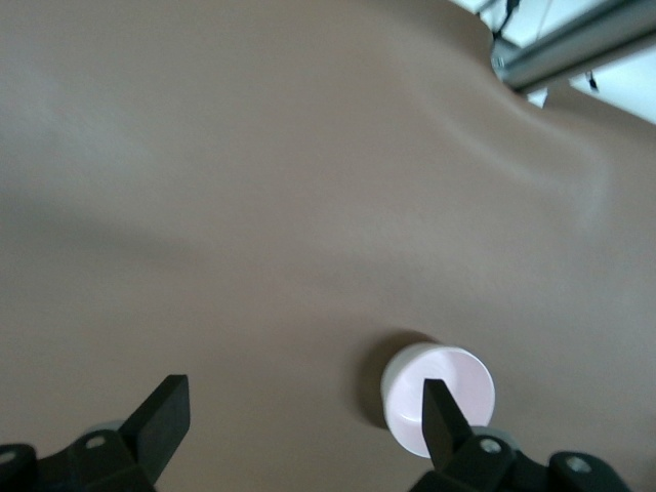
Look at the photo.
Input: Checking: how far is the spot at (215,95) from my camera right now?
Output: About 36.9 cm.
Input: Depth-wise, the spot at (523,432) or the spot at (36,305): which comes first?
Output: The spot at (36,305).
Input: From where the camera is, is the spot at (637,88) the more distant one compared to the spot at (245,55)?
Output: Yes.
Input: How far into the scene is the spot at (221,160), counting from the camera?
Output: About 37.6 cm.
